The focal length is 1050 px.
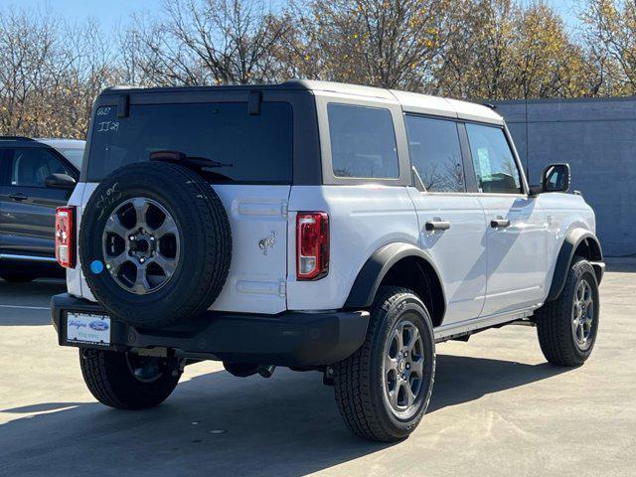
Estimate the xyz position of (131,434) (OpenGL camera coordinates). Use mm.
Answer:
(-1082, -1139, -6082)

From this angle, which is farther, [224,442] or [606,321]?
[606,321]

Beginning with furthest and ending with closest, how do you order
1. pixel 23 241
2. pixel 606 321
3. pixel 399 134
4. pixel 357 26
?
pixel 357 26
pixel 23 241
pixel 606 321
pixel 399 134

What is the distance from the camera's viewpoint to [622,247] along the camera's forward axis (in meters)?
20.4

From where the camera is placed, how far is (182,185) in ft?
17.4

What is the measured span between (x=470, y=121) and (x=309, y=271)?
2.46 meters

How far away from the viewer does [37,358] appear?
859 centimetres

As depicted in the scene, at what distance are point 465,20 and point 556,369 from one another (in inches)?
1013

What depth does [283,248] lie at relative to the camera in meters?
5.36

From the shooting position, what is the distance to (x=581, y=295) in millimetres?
8273

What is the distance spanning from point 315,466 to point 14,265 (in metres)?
8.56

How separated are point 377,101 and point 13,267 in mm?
8178

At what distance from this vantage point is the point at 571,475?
5.14m

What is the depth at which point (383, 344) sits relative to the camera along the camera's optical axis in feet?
18.3

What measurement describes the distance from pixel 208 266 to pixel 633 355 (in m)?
4.77

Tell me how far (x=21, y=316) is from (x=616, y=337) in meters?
6.09

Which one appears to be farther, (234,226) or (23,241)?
(23,241)

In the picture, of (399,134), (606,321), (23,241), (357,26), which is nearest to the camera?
(399,134)

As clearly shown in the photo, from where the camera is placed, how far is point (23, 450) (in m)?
5.73

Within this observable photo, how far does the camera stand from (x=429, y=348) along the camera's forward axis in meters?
6.08

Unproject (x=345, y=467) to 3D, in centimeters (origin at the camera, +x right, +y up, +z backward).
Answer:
(14, -116, -532)

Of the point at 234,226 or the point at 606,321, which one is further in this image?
the point at 606,321

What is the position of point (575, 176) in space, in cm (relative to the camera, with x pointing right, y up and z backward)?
(509, 123, -2069)
